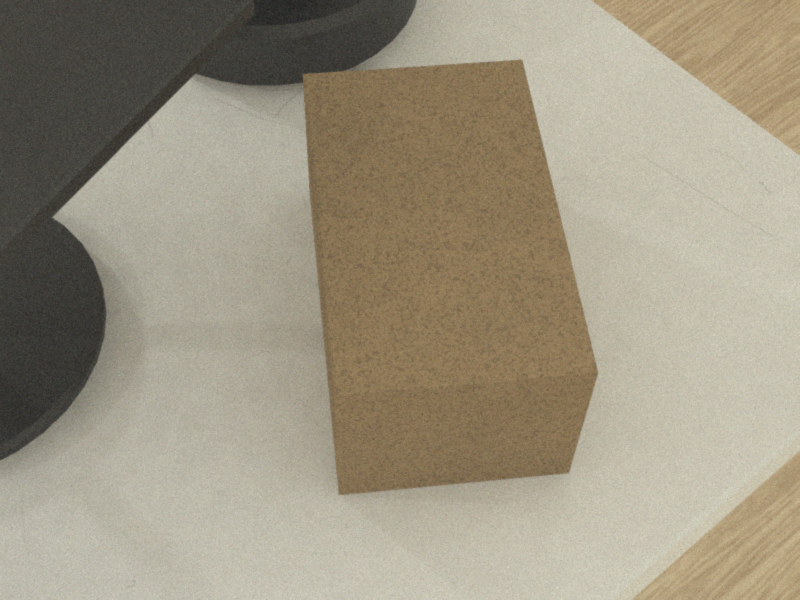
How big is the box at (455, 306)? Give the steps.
Real span ≈ 15.2 cm
Edge pixels: (432, 65), (472, 481)
Apparent span = √((472 - 432)² + (481 - 65)²) = 418 px
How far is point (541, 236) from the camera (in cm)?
41.3
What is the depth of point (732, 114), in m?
0.542
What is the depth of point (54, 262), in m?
0.478
